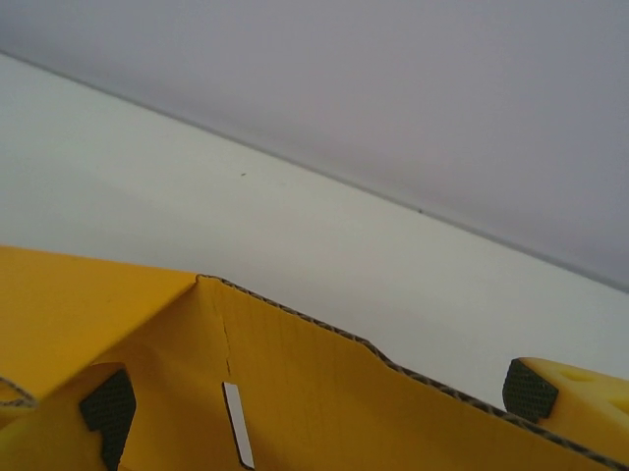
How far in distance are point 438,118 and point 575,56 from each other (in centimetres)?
12.1

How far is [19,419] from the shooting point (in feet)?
0.217

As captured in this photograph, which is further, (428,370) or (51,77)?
(51,77)

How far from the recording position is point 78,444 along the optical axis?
0.075 metres

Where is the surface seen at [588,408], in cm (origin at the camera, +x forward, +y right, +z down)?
(6.7, 4.8, 3.1)

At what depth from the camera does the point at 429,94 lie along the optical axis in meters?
0.380

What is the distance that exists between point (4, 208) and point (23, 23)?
340mm

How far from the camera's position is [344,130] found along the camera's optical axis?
0.439 metres

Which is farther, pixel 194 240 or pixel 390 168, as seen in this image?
pixel 390 168

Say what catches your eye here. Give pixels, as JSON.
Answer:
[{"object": "small white strip", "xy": [235, 424]}]

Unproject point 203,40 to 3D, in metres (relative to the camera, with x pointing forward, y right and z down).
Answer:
(0.433, -0.128, -0.221)

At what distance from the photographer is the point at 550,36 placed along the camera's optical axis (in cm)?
31.6

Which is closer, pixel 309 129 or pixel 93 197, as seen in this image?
pixel 93 197

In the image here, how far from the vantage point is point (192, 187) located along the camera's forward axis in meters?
0.394

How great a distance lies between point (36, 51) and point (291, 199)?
0.441 m

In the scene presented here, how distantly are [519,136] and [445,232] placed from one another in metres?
0.119

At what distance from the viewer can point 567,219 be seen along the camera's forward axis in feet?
1.333

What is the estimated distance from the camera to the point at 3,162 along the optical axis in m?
0.369
